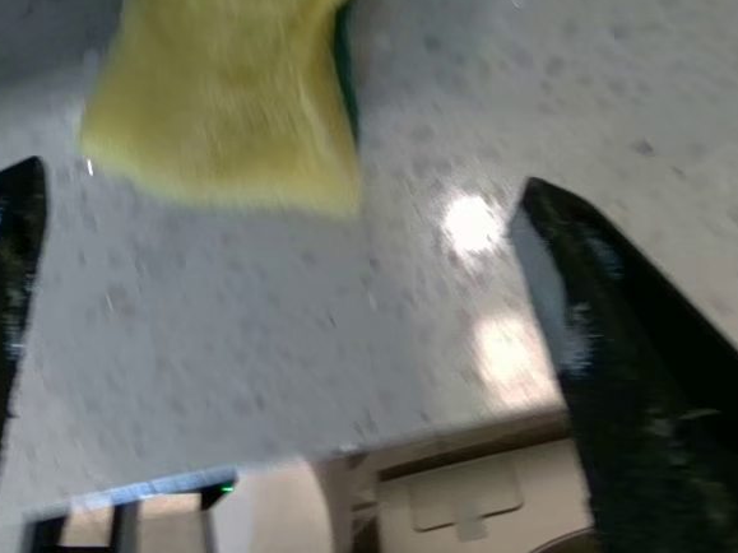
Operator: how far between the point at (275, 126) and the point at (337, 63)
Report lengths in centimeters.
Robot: 2.0 cm
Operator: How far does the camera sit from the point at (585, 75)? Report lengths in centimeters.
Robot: 15.9 cm
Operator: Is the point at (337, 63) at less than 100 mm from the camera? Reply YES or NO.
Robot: NO
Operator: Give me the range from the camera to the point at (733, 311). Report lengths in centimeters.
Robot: 19.0 cm
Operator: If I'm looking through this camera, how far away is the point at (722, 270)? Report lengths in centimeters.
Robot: 18.4 cm
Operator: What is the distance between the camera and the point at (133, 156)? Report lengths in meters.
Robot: 0.136 m
